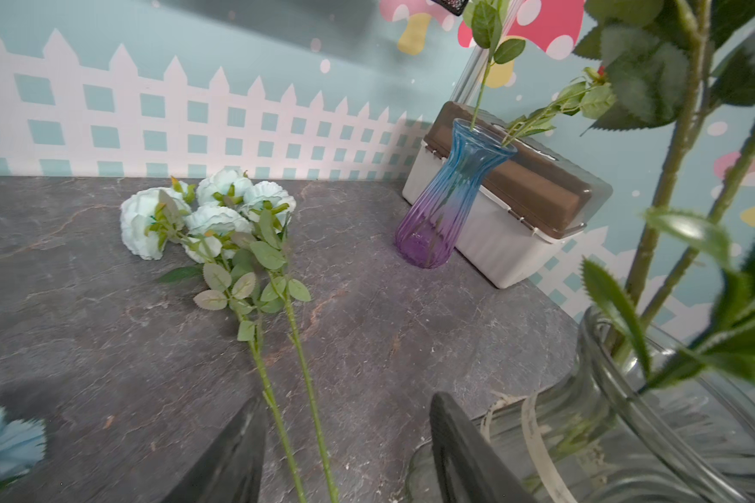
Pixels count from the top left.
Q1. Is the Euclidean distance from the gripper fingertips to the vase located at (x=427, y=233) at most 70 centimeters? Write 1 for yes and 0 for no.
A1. 1

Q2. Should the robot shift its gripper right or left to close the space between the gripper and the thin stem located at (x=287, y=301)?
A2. left

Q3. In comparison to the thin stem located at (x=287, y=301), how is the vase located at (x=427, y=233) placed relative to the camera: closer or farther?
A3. farther

